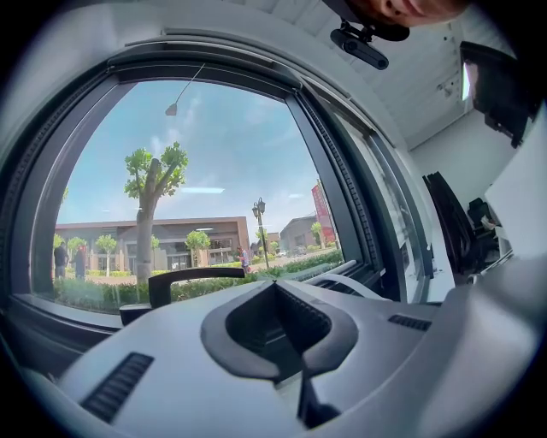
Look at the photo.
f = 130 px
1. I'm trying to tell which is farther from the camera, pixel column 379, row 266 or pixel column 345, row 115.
Farther: pixel column 345, row 115
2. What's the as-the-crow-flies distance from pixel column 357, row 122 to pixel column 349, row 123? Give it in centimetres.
Around 12.9 cm.
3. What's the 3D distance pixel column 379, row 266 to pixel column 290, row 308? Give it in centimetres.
approx 28.9 cm
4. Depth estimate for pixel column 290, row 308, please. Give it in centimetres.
Its depth is about 8.1 cm.
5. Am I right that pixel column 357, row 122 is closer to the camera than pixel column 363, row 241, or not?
no
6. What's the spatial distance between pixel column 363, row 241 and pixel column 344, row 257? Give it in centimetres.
Roughly 6.8 cm.
